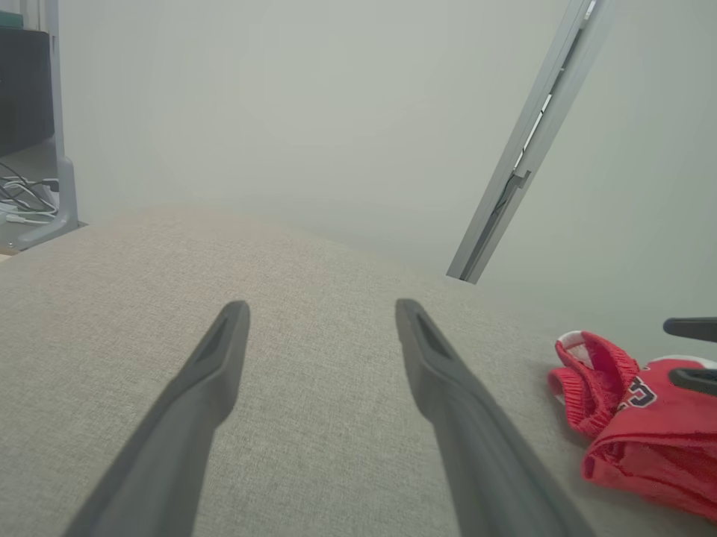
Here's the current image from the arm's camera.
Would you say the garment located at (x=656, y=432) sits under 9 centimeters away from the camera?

No.

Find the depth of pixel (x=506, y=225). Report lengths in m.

0.743 meters.

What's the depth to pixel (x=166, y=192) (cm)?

80.3 centimeters.

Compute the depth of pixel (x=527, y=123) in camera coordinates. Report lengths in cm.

66.2 centimeters.

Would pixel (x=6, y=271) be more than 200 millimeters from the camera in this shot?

Yes.

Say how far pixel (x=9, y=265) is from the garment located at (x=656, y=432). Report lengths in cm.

47.0 centimeters.

